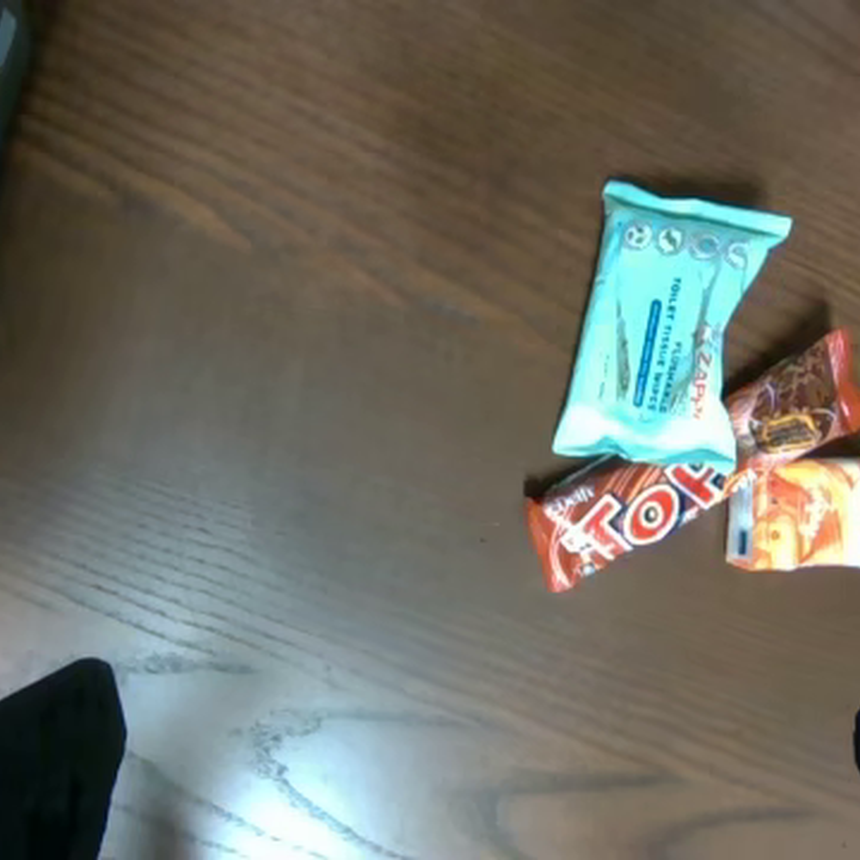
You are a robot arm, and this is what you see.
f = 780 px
**Still short of the orange packet seen at (806, 505) after the jaws advance 41 centimeters straight ahead? Return JSON.**
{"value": false}

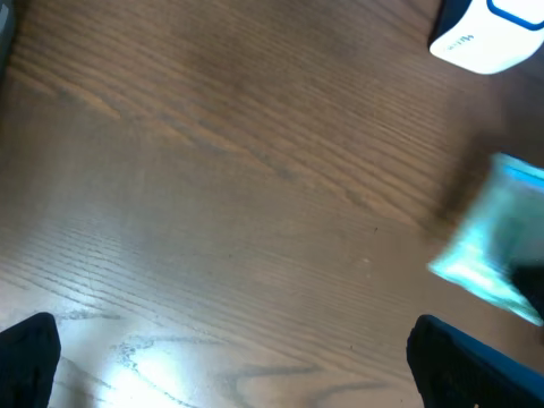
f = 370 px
**Still short of the white barcode scanner after the jaws advance 80 centimeters straight ahead? Return JSON.**
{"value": false}

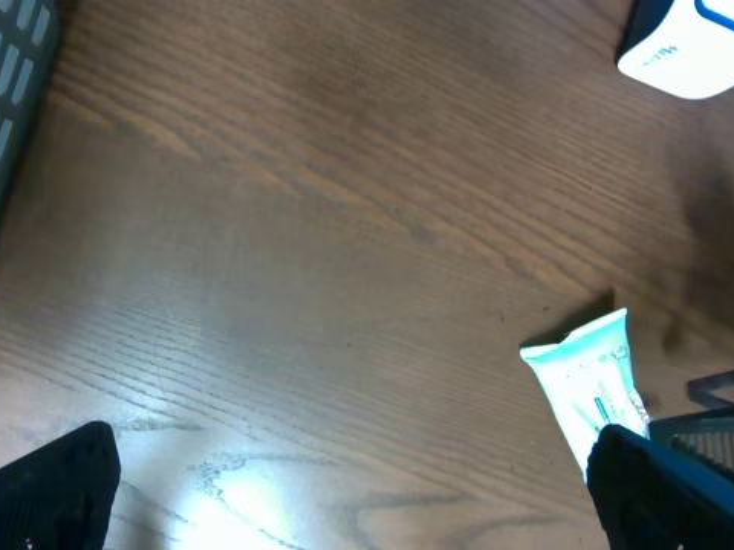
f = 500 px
**Still short of the white barcode scanner after the jaws advance 69 centimeters straight ahead? Return JSON.**
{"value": false}

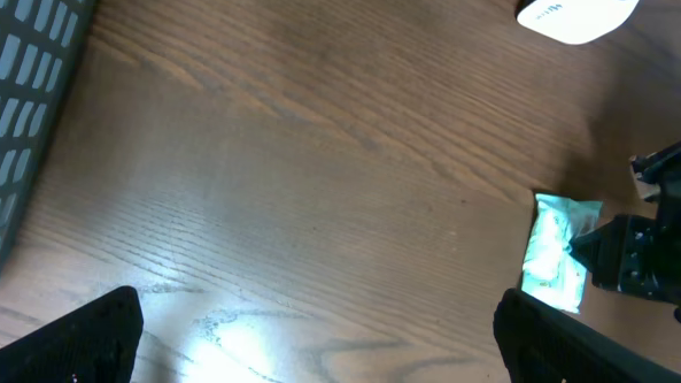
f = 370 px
**Still short of the white barcode scanner after the jaws advance 20 centimeters straight ahead? Return JSON.**
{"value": true}

